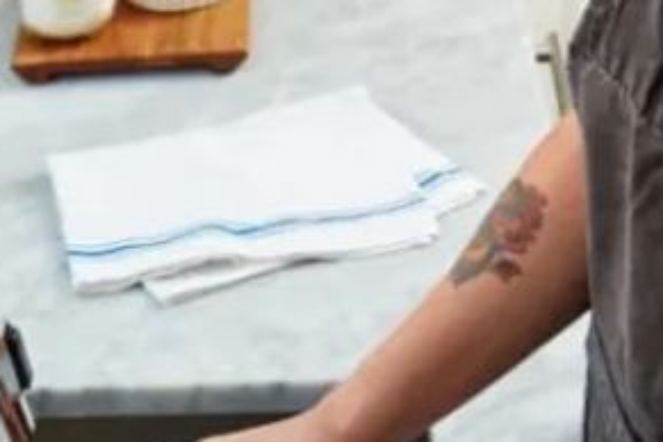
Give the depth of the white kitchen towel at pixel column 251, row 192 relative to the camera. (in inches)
78.4 inches.

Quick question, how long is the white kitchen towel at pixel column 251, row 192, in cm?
27.9 centimeters.

